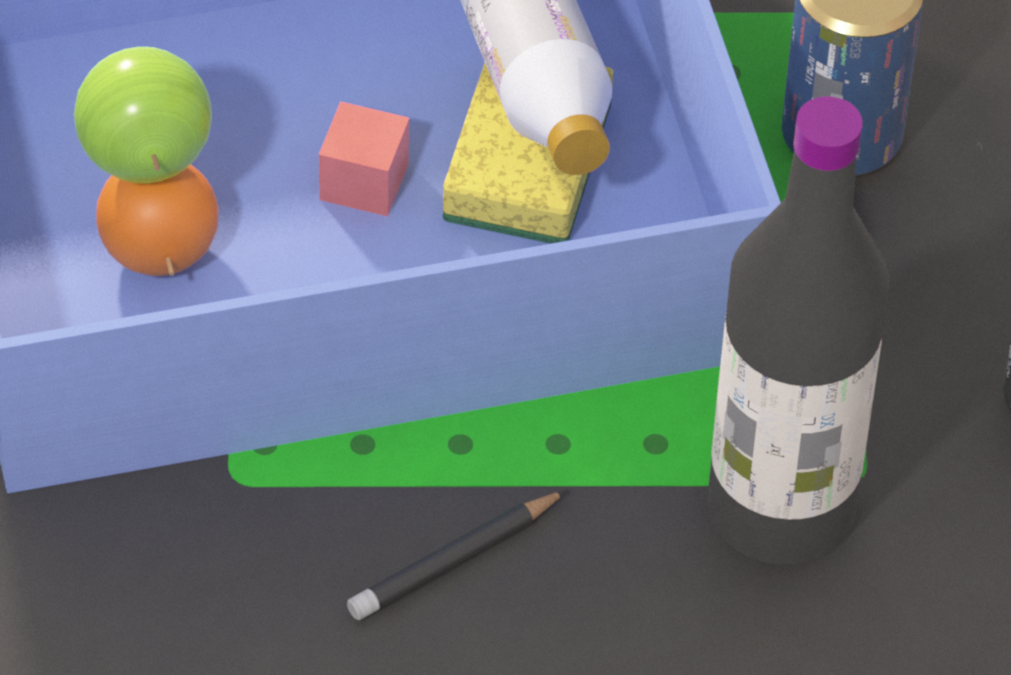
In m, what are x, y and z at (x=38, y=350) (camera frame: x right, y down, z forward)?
(-0.228, 0.006, 2.204)

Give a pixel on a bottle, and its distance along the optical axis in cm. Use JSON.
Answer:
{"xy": [800, 356], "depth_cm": 213.8}

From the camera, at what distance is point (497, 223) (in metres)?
2.390

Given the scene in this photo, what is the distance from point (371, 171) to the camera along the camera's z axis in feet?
7.794

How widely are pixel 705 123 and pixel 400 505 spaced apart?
266 millimetres

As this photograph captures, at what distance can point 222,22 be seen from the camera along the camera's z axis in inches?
97.71

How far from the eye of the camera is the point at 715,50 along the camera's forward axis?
2.323 metres

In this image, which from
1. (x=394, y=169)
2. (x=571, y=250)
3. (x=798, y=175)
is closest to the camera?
(x=798, y=175)

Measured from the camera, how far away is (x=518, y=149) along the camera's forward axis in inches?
94.26

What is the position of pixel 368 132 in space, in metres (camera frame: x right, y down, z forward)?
(-0.072, -0.108, 2.387)

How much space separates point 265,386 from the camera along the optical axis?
227.1 centimetres

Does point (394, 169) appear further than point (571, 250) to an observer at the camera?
Yes

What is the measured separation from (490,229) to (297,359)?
18.0cm

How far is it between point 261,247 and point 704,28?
0.262m

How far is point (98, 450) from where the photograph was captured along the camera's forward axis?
228.1 centimetres

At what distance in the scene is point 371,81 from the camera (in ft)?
8.067

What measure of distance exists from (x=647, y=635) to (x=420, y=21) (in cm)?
41.7
